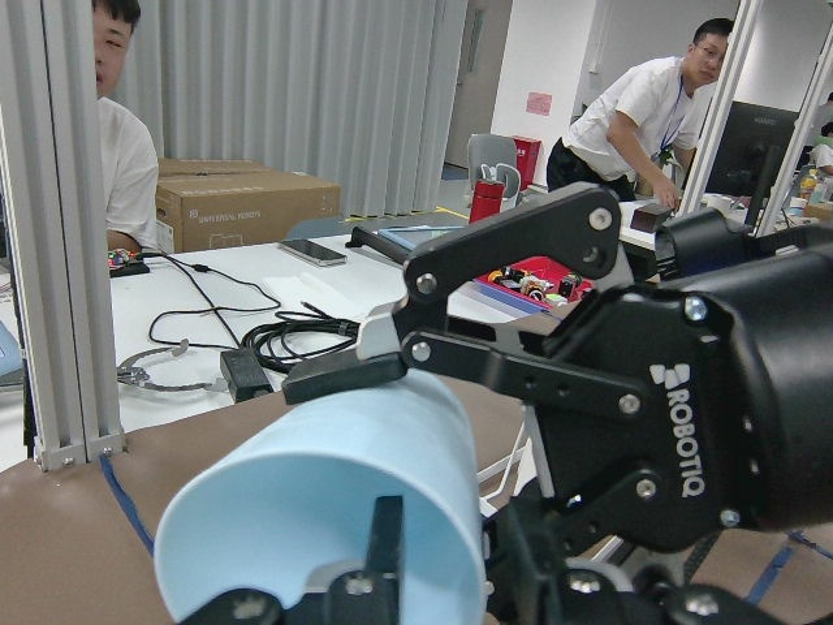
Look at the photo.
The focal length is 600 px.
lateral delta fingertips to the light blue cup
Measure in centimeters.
left: 5.0 cm
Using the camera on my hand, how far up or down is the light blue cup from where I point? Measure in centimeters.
up: 0.3 cm
